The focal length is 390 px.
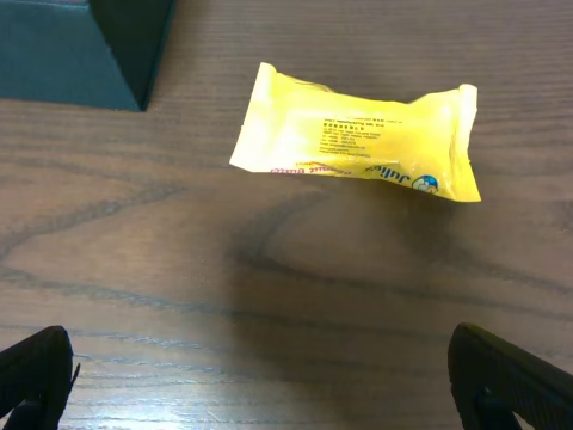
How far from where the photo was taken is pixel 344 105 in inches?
8.06

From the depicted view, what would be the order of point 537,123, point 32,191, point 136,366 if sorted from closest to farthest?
point 136,366 → point 32,191 → point 537,123

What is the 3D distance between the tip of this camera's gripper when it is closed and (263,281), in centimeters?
10.5

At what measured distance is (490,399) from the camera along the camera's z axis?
8.0cm

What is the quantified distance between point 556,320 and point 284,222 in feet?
0.471

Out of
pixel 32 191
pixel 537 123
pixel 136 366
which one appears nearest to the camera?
pixel 136 366

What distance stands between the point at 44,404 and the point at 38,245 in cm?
14.1

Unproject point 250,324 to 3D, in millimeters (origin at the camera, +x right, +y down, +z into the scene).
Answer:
(-18, 54, 192)

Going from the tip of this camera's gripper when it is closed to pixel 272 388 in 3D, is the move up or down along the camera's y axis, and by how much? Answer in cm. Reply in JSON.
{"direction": "down", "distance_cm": 4.8}

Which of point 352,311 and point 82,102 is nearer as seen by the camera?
point 352,311

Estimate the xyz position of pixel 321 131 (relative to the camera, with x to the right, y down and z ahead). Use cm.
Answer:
(1.8, -4.3, 20.4)

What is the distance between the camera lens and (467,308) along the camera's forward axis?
202 millimetres

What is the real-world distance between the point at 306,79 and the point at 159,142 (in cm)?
9.8

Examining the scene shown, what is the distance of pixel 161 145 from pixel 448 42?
194 mm

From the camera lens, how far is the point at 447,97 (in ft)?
0.698

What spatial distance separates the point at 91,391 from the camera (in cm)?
17.7

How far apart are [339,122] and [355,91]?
0.049m

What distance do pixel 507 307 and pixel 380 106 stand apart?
0.394 ft

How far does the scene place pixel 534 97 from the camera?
0.807 ft

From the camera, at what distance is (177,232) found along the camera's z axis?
20.5 centimetres

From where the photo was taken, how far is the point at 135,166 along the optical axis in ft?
0.707

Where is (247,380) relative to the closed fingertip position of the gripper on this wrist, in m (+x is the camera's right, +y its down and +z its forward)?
(-0.011, 0.044, 0.089)

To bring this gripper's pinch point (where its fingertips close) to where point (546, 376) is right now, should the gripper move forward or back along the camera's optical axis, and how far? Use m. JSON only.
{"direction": "back", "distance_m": 0.025}

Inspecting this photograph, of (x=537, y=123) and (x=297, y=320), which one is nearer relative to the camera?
(x=297, y=320)

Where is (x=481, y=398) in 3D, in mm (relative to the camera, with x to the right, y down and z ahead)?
(40, 38, 83)

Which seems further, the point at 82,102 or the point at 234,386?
the point at 82,102

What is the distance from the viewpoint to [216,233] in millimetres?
206
